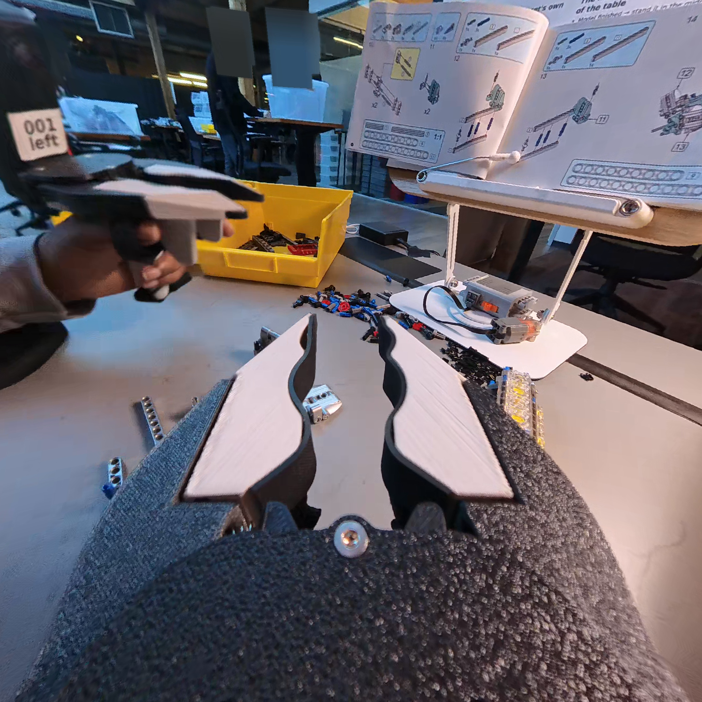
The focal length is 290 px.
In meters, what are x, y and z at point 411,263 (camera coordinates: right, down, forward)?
(0.119, -0.171, 0.578)

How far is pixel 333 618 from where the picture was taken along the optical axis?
0.141 ft

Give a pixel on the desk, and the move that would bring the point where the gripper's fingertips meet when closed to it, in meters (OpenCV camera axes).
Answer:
[607, 475], offset (0.192, 0.107, 0.068)

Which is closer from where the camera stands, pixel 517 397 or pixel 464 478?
pixel 464 478

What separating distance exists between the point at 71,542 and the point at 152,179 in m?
0.255

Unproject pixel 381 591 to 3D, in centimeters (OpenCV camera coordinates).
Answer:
(0.5, 3.7, 4.6)

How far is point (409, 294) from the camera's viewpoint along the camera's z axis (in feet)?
1.490

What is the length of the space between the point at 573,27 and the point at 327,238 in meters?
0.314

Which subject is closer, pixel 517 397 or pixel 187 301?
pixel 517 397

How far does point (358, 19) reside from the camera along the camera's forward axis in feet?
14.791

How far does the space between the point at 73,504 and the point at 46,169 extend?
232 millimetres

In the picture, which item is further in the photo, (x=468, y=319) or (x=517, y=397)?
(x=468, y=319)

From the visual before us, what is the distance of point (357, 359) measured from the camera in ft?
1.044

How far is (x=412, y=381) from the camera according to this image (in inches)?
3.73

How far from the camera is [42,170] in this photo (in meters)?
0.212

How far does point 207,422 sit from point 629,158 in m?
0.344

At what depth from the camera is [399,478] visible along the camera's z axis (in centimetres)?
7.2

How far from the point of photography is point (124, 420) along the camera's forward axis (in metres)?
0.237
